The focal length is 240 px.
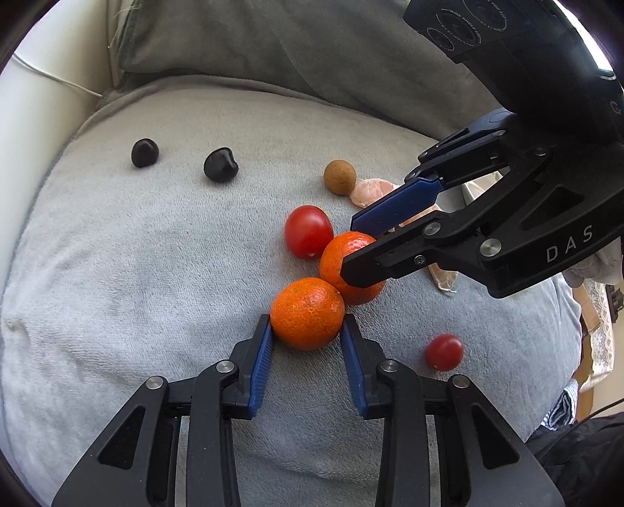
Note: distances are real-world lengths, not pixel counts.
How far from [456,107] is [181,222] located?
338mm

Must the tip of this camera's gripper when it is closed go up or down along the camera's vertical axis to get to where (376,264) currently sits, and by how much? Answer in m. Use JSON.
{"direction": "up", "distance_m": 0.032}

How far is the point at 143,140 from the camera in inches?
4.92

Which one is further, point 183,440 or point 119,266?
point 119,266

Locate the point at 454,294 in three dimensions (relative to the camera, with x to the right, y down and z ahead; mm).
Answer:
(110, 27, 155)

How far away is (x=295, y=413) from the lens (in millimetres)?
96

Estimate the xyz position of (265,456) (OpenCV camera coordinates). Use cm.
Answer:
(-2.0, 9.1, 8.1)

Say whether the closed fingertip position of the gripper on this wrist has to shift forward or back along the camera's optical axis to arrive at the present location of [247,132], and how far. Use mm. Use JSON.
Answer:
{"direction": "forward", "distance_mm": 46}

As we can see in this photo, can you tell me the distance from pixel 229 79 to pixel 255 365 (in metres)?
0.277

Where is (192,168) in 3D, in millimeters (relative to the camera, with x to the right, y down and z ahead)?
(-81, -63, 146)

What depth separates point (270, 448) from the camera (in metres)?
0.084

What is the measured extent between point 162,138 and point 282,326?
0.175 m

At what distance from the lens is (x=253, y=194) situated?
14.8 cm

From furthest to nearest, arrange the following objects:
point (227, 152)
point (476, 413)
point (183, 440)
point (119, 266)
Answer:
point (227, 152) → point (119, 266) → point (183, 440) → point (476, 413)

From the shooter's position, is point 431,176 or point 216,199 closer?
point 431,176

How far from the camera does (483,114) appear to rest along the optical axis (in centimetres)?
22.6

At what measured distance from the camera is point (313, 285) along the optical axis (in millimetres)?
107

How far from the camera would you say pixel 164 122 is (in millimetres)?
161

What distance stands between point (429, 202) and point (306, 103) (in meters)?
0.189

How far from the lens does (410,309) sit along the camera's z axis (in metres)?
0.139

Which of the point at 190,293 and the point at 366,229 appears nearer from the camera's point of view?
the point at 190,293

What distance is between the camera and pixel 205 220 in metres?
0.130

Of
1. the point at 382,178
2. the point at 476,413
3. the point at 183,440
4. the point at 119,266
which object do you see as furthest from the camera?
the point at 382,178

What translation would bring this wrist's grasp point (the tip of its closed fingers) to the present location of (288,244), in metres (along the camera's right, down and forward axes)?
(-0.011, -0.042, 0.000)

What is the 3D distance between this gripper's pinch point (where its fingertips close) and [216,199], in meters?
0.092

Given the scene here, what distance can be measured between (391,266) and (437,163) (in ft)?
0.237

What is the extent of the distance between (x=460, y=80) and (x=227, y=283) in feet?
1.061
